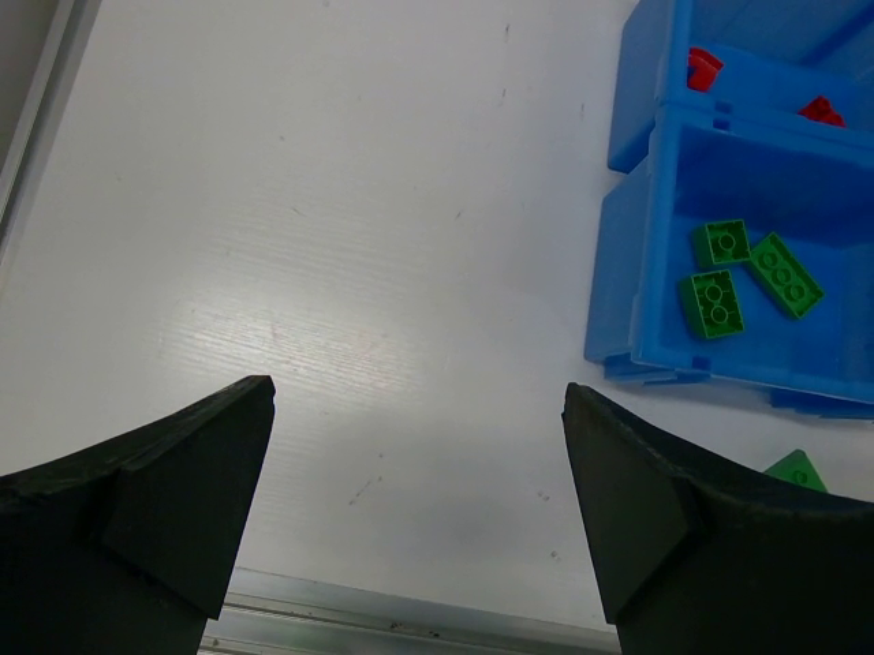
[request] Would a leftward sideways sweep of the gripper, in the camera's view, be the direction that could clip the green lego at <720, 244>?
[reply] No.
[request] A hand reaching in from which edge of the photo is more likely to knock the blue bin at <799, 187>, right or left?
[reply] Right.
